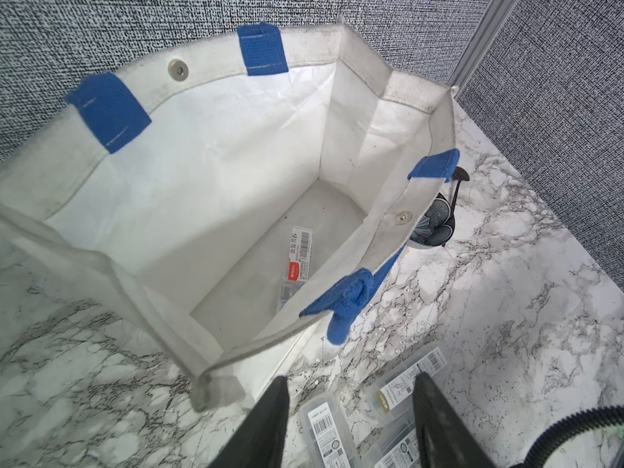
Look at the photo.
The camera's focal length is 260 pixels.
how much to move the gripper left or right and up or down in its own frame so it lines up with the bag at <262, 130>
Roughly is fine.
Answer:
left by 0.09 meters; up by 0.06 meters
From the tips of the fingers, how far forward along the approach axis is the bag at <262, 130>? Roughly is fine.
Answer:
0.25 meters
